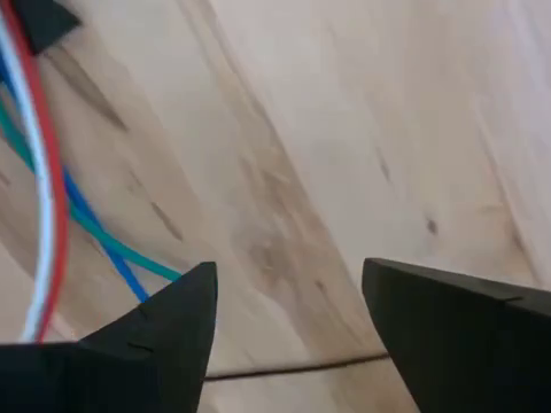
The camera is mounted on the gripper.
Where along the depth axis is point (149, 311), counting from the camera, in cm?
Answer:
Looks like 7.2 centimeters.
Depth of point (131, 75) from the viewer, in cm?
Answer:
It's 15.5 centimeters away.
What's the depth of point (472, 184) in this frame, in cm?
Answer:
Looks like 19.3 centimeters.
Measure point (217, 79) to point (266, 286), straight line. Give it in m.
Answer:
Roughly 0.102 meters in a straight line.
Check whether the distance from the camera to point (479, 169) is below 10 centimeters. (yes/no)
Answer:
No.
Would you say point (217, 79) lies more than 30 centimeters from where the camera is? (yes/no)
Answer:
No.
